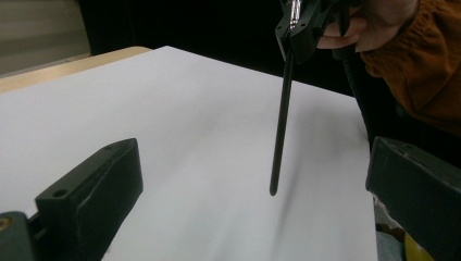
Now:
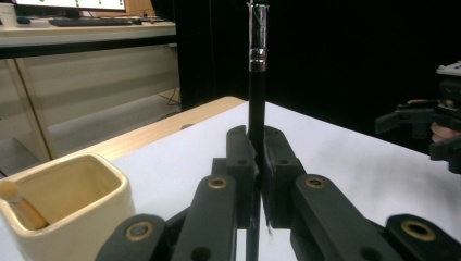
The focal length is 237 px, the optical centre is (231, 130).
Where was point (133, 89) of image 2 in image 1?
[27, 52]
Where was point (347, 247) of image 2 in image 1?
on the gripper
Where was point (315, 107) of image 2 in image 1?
[243, 63]
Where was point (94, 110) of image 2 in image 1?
out of view
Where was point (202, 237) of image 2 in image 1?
on the gripper
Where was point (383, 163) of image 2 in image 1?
[298, 102]
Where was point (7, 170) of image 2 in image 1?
out of view
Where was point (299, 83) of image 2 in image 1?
[225, 37]
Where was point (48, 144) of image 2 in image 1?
out of view
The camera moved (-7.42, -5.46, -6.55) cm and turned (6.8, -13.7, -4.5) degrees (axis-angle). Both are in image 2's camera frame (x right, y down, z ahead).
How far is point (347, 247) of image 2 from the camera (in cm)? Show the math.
In image 1: it moves with the camera, so can't triangulate
Depth ≈ 4.8 cm
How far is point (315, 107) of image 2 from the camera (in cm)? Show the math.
In image 1: (243, 63)
Lens distortion: small
Corrected for the turn = (243, 63) rotated by (-6.8, 13.7, 4.5) degrees = (305, 94)
Parallax in y = 94 - 107 = -13 px
Pixels from centre = 94 - 130 = -36 px
Depth = (focal length * move down - pixels from centre * move ahead) / parallax = (237 * (-5.46) - (-36) * (-6.55)) / (-13) = (-1294.02 - 235.8) / (-13) = -1529.82 / (-13) = 117.7 cm
